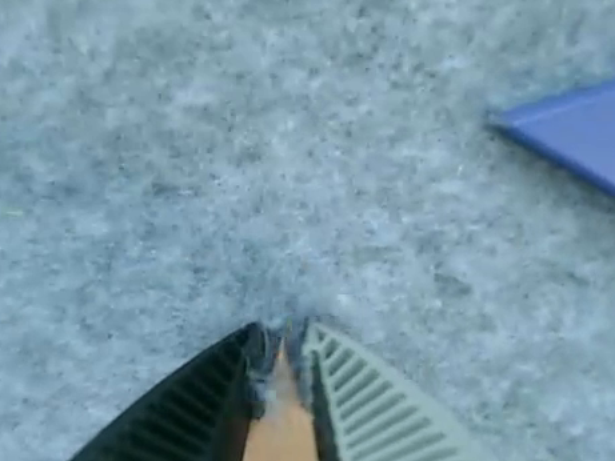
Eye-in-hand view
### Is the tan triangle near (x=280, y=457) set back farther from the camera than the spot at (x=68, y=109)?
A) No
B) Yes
B) Yes

